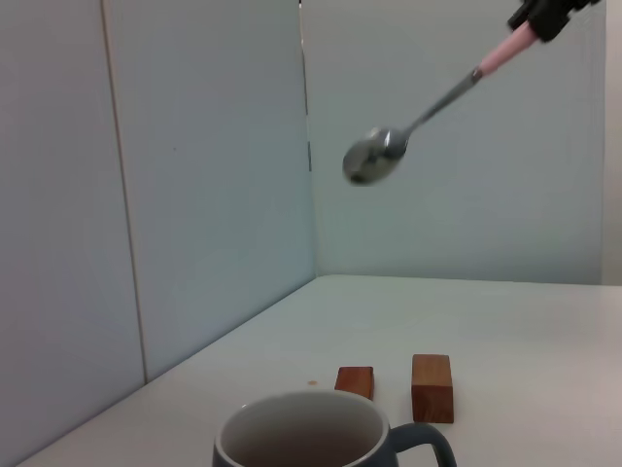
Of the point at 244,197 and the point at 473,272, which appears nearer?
the point at 244,197

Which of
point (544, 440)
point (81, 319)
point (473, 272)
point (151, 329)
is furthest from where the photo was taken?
point (473, 272)

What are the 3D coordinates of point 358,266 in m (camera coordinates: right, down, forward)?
(0.085, 0.048, 0.939)

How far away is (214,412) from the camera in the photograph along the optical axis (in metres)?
0.51

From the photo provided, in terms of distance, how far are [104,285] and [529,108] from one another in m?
0.60

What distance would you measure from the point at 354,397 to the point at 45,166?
32.3 cm

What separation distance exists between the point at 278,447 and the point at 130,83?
39.8 cm

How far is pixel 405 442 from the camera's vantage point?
0.28m

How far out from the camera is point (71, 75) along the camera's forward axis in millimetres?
498

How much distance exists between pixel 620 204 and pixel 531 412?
1021 mm

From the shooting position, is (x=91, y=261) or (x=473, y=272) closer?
(x=91, y=261)

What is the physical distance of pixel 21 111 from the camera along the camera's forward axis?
455 mm

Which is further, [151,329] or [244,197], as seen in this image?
[244,197]

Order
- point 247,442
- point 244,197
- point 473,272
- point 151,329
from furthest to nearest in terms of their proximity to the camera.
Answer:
point 473,272 > point 244,197 > point 151,329 > point 247,442

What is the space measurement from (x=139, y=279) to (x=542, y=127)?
566mm

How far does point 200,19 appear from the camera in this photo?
0.66 meters

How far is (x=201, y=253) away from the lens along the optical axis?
2.184 feet

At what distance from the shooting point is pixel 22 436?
45.5cm

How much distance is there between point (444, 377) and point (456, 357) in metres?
0.12

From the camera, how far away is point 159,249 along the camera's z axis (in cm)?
60.0

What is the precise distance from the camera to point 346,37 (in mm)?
873

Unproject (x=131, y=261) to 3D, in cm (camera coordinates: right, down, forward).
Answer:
(-16.4, 2.4, 56.3)

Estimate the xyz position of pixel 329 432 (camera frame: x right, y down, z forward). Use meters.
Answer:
(0.012, 0.096, 0.291)
